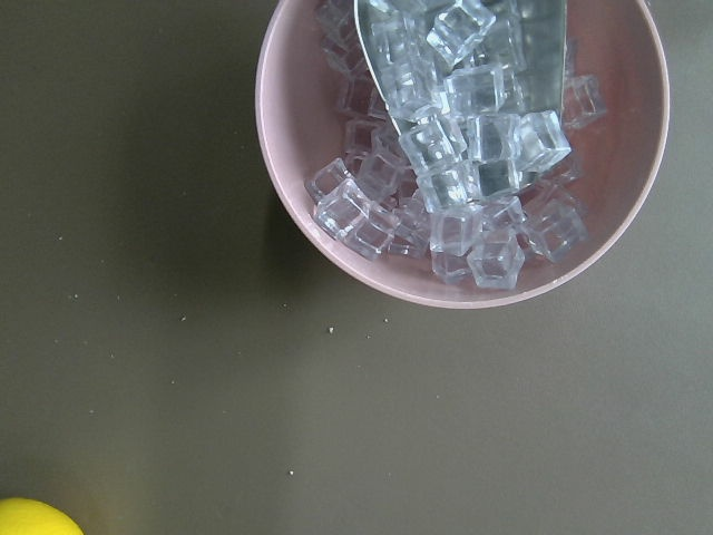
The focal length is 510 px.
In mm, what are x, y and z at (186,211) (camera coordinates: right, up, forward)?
(-116, 37, 348)

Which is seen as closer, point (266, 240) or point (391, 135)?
point (391, 135)

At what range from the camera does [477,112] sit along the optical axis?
10.08 inches

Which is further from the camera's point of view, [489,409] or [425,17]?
[489,409]

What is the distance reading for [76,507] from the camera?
351 mm

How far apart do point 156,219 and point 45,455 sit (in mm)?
179

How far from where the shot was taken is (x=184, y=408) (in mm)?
351

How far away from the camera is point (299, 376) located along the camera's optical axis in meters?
0.351

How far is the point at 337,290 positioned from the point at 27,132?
23.5cm

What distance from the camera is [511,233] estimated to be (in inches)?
10.61

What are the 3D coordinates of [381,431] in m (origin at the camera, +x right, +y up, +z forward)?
(0.016, -0.114, 0.352)

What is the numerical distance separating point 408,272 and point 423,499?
0.167 metres

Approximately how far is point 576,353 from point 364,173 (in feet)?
0.633

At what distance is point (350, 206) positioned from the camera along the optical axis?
0.915 feet

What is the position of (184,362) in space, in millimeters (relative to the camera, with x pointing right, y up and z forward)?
(-118, -66, 350)

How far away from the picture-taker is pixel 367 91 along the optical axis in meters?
0.315

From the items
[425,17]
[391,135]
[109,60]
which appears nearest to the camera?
[425,17]

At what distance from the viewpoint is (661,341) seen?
1.155 ft

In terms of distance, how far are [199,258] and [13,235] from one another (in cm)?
12.7

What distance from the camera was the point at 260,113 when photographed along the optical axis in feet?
0.811

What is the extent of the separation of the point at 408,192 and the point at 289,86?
0.087m

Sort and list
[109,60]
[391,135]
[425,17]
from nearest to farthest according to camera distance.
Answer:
[425,17], [391,135], [109,60]
